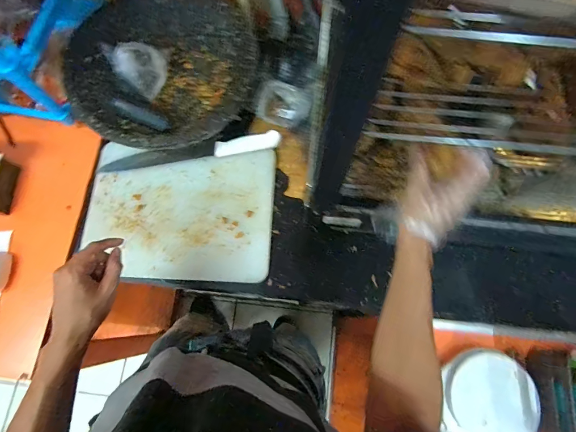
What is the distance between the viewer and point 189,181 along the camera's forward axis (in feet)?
2.20

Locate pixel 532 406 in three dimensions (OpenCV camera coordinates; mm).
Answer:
(384, 299, 529)

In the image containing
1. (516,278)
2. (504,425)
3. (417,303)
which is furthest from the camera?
(516,278)

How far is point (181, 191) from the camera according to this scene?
66.6cm

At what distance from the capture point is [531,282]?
63.5cm

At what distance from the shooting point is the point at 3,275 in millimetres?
610

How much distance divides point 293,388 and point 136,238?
418 mm

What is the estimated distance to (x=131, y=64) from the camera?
0.62m

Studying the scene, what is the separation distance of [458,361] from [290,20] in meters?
0.71

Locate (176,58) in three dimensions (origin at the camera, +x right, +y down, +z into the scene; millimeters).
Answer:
(-228, -321, 684)

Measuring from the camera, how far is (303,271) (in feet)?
2.10

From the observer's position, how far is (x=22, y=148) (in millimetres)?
716

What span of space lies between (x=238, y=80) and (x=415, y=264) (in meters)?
0.48

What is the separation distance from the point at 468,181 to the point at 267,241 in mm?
357

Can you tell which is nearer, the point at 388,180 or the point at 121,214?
the point at 388,180

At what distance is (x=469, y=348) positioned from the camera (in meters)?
0.57

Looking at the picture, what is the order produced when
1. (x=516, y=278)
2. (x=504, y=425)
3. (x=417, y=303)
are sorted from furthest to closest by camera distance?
(x=516, y=278) > (x=504, y=425) > (x=417, y=303)

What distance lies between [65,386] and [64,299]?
9.9cm

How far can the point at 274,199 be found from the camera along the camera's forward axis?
660 mm

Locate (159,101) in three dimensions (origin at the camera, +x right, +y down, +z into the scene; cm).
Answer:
(-25.1, -22.3, 65.8)

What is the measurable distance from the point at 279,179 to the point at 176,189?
0.672 ft

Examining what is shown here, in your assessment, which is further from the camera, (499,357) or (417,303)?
(499,357)
